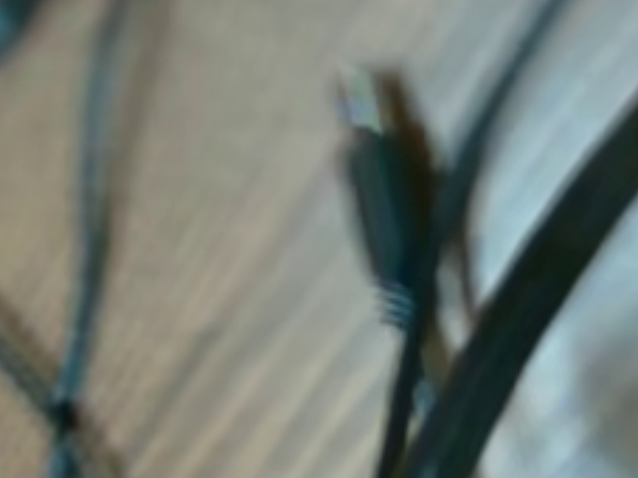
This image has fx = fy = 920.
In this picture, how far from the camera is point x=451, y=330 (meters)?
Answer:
0.174
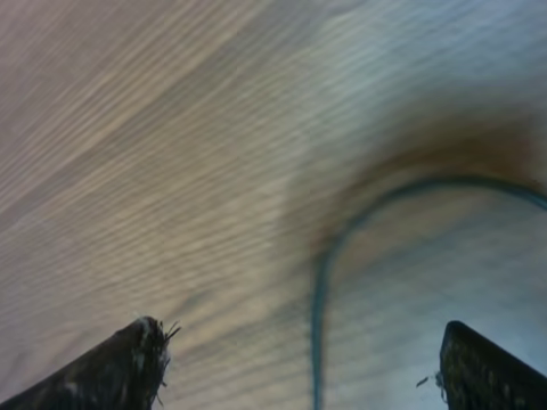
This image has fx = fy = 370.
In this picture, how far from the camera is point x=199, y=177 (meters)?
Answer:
0.181
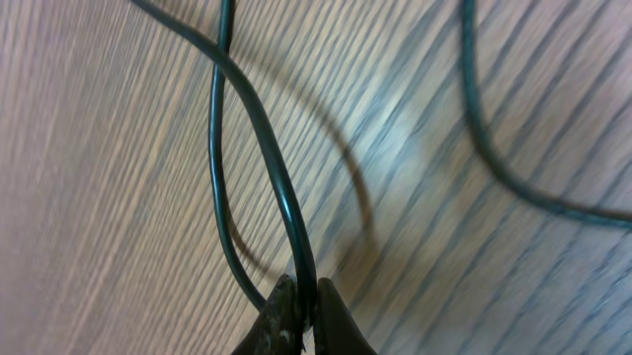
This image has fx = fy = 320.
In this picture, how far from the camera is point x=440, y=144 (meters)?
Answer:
0.118
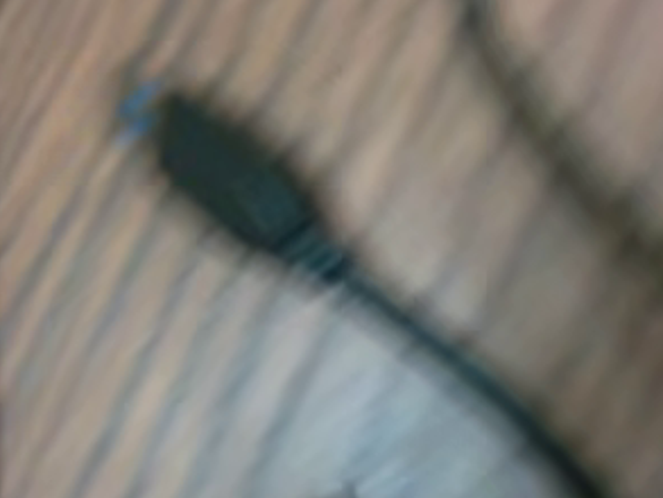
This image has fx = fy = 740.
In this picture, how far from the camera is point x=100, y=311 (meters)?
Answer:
0.120
